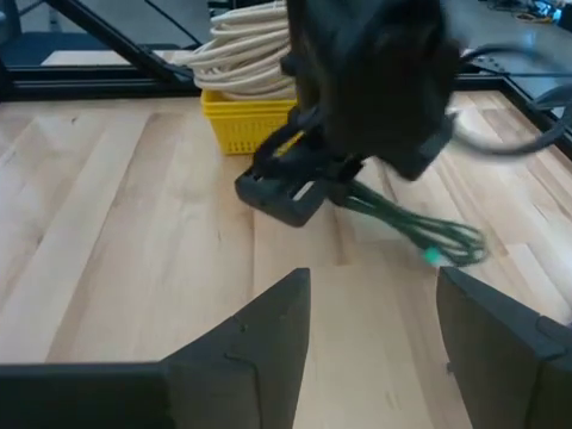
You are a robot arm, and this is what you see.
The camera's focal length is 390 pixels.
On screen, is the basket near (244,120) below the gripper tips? No.
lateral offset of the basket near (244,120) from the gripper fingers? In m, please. 0.114 meters to the left.
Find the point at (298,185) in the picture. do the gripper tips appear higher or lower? Lower.
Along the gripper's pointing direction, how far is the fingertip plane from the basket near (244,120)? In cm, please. Approx. 33.0 centimeters.
